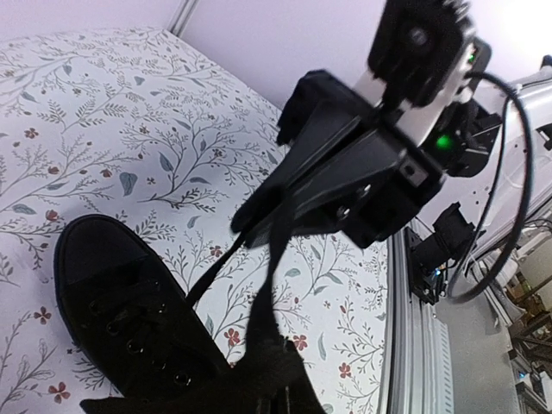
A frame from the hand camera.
Tell me how far it is between the spot at pixel x=417, y=62 and the spot at pixel x=185, y=254. I need it in m. No need to be exact. 0.24
Roughly how far is the spot at pixel x=424, y=259 from the spot at pixel x=382, y=230 in the actual scene? I need it in m. No need to be exact. 0.42
Report the depth value at the spot at pixel x=437, y=395. I need it in m. No need to be exact. 0.31
Give me the depth of the spot at pixel x=382, y=230. I need it in m. No need to be exact. 0.16
What's the distance to the spot at pixel x=417, y=62 from the camera position? I need it in m. No need to be exact. 0.09
